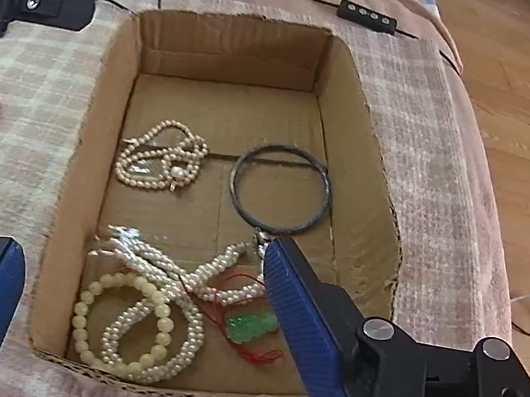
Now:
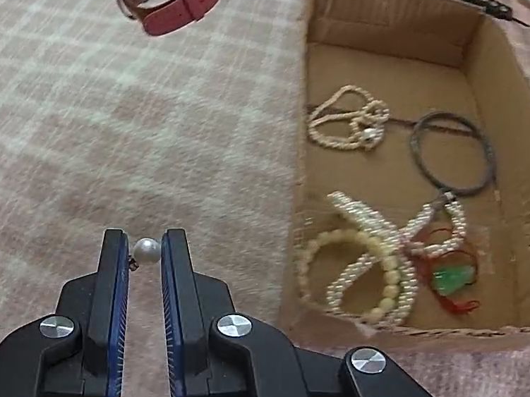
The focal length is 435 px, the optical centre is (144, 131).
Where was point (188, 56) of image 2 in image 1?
[20, 95]
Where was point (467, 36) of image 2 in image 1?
[317, 59]
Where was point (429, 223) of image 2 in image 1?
[229, 267]
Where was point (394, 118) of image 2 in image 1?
[214, 153]
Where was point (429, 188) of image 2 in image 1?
[245, 227]
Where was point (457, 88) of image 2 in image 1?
[303, 116]
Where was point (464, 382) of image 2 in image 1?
out of view
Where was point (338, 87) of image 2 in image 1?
[157, 122]
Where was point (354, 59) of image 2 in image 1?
[186, 91]
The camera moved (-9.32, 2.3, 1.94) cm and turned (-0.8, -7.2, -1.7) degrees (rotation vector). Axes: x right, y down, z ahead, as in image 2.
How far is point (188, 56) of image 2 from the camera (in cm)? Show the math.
Same point in image 1: (20, 95)
Lens distortion: small
Without the rotation = (20, 95) rotated by (0.8, 7.2, 1.7) degrees = (78, 87)
Disparity in x = 78 - 188 = -110 px
Pixels from centre = 78 - 144 = -66 px
Depth = (focal length * move right - pixels from centre * move ahead) / disparity = (435 * (-9.32) - (-66) * 1.94) / (-110) = (-4054.2 - (-128.04)) / (-110) = -3926.16 / (-110) = 35.7 cm
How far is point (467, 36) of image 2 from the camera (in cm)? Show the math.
Same point in image 1: (317, 59)
Lens distortion: too large to triangulate
Depth ~ 28.6 cm
